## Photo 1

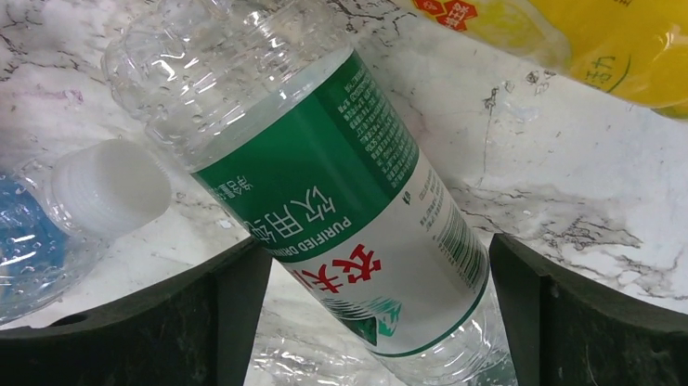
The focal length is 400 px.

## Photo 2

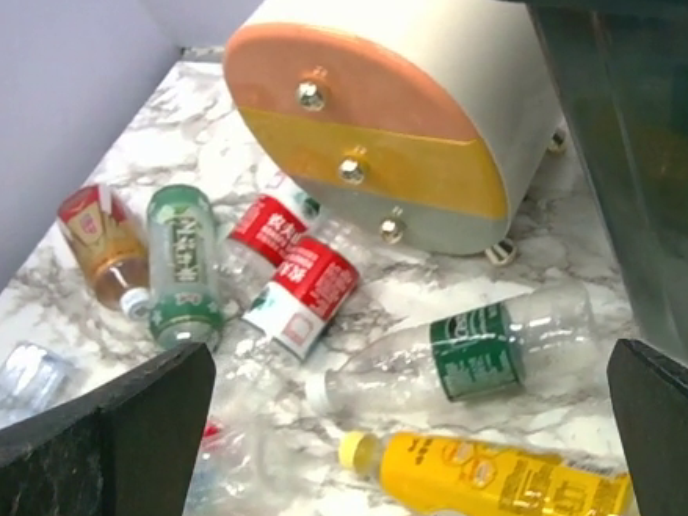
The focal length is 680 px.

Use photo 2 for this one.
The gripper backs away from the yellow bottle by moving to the left.
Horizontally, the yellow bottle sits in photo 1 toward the right.
